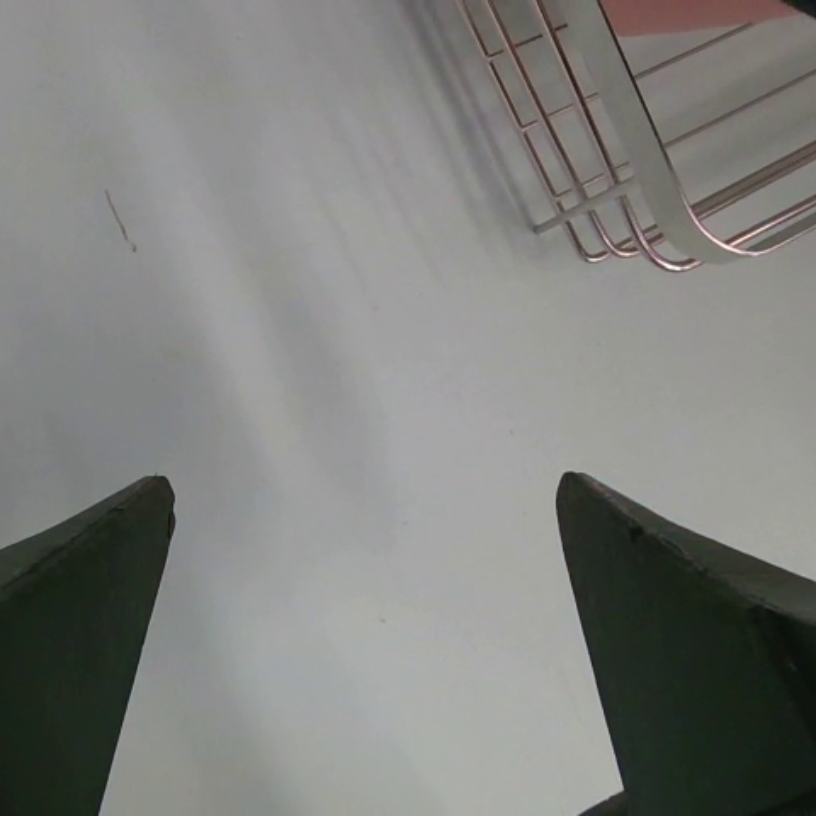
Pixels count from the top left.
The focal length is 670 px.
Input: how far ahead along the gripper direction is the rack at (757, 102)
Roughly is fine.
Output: 22 cm
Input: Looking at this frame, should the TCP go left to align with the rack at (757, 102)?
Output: no
